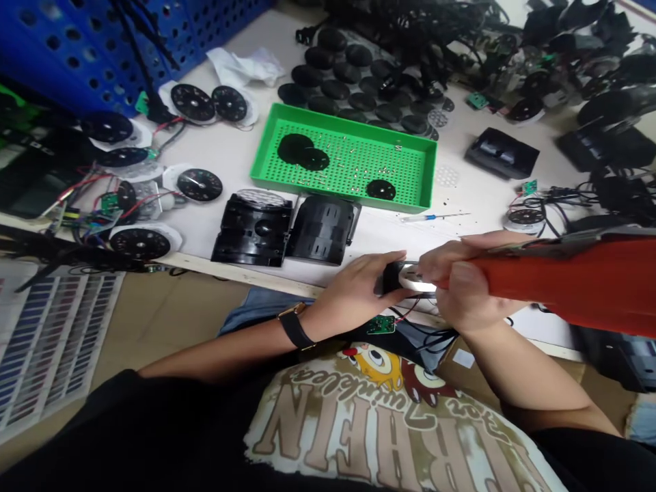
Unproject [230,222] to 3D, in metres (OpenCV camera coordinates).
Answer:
(-0.115, -0.037, 0.275)

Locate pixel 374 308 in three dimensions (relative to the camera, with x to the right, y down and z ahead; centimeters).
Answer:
(5.1, 9.1, 23.6)

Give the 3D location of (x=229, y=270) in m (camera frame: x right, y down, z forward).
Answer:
(-0.120, 0.040, 0.282)

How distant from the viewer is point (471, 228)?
0.34 meters

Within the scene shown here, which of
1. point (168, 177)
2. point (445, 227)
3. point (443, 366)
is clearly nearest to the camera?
point (168, 177)

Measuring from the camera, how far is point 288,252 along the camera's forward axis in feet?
0.89

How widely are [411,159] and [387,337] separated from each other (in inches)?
15.09

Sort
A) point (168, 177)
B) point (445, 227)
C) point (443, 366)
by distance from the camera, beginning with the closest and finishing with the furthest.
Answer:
point (168, 177), point (445, 227), point (443, 366)

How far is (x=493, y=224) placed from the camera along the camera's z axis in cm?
34.7

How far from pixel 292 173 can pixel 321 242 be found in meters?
0.15

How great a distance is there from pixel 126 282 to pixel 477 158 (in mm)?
1226

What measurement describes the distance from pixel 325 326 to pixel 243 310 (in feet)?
0.92

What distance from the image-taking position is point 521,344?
19.0 centimetres

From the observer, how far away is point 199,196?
27.3cm

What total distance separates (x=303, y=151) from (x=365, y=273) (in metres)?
0.25

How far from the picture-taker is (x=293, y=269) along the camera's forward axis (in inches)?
11.70

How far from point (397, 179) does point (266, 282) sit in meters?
0.27

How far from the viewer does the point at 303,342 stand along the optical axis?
23.9 cm

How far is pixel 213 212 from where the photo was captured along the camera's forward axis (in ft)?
0.98

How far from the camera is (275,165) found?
0.32m

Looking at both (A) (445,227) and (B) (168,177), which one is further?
(A) (445,227)

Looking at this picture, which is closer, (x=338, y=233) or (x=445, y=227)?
(x=338, y=233)
